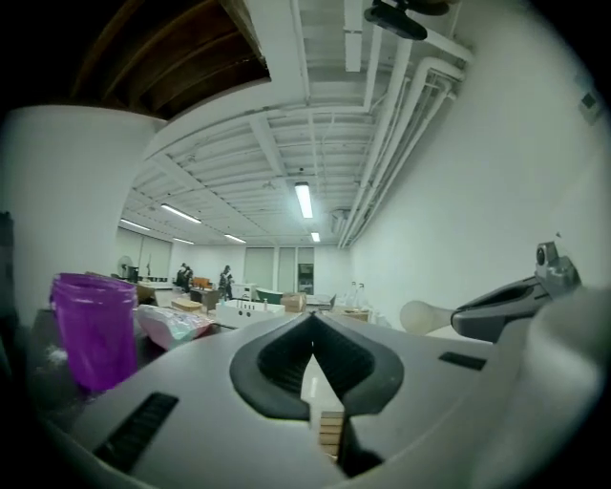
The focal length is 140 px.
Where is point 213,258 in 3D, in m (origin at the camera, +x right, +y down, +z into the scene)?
(-3.428, 0.545, 4.573)

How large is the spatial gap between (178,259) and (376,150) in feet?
19.551

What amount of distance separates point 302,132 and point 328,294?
4.338 metres

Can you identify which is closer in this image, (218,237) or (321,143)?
(321,143)

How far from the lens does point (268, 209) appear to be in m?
3.284

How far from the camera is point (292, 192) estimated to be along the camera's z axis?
2364mm

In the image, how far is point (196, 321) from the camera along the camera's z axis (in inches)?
13.50

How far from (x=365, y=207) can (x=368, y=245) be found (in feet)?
3.675

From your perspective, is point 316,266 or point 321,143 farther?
point 316,266

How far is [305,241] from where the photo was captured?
4692 millimetres

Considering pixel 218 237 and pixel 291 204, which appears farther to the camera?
pixel 218 237

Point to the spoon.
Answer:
(426, 316)

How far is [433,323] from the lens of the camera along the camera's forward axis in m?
0.122

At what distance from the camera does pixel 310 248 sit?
478.4cm

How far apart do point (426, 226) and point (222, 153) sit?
259.7cm

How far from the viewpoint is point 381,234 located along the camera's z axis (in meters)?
2.395

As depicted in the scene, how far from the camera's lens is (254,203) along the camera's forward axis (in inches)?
118.70

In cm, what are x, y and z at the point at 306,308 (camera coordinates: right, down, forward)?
(-8.8, 229.0, 481.3)
